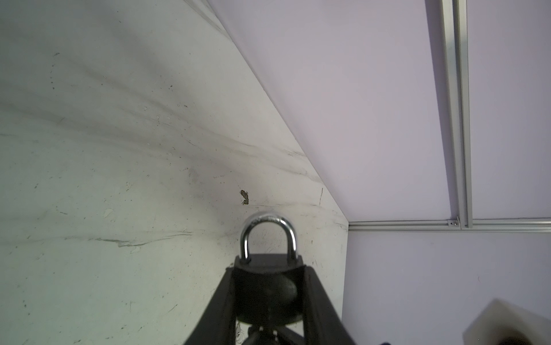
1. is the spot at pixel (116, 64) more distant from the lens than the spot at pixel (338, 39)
no
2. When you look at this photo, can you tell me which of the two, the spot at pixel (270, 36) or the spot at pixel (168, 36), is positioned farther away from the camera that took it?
the spot at pixel (270, 36)
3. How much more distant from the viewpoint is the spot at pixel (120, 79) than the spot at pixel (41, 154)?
~6.7 cm
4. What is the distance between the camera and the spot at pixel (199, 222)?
~32.3 cm
